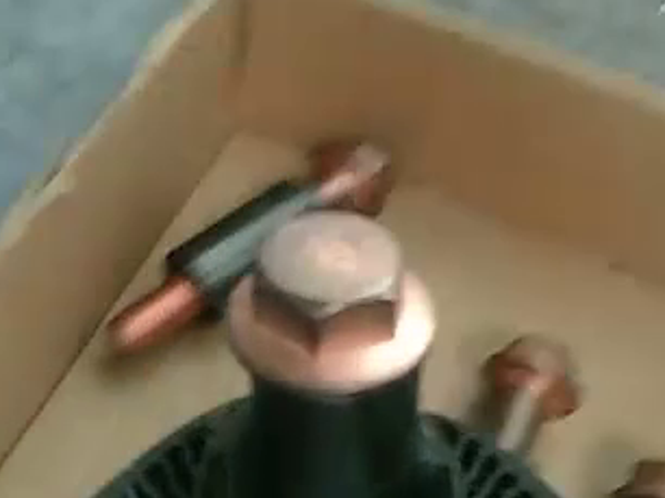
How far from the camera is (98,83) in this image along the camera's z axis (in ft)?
0.835

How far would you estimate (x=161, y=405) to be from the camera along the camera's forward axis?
19.8 cm

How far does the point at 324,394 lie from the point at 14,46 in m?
0.198

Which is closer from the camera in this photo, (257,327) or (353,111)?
(257,327)

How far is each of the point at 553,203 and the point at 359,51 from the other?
0.057 meters

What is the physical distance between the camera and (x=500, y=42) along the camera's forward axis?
0.201 m

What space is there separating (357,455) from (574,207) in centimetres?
13.8

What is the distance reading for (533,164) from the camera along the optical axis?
218 mm

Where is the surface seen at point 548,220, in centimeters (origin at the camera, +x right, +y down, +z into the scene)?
(5.1, -0.7, 22.9)

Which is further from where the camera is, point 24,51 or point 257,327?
point 24,51

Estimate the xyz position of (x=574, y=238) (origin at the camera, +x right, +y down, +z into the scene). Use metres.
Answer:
(0.057, -0.003, 0.229)

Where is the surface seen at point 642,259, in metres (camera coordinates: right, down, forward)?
(0.072, 0.003, 0.225)

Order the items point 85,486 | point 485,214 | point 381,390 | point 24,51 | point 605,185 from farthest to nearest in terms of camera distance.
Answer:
point 24,51, point 485,214, point 605,185, point 85,486, point 381,390

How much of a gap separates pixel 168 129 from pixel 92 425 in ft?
0.203

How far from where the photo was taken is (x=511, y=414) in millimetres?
191

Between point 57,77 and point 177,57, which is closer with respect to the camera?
point 177,57

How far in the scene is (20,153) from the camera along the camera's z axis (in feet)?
0.776

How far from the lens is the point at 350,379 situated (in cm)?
8.9

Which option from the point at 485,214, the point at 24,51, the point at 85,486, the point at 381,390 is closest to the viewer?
the point at 381,390

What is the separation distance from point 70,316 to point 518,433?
90 mm

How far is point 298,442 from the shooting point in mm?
97

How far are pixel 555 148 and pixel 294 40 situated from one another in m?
0.062

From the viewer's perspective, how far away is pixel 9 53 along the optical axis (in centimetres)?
25.7
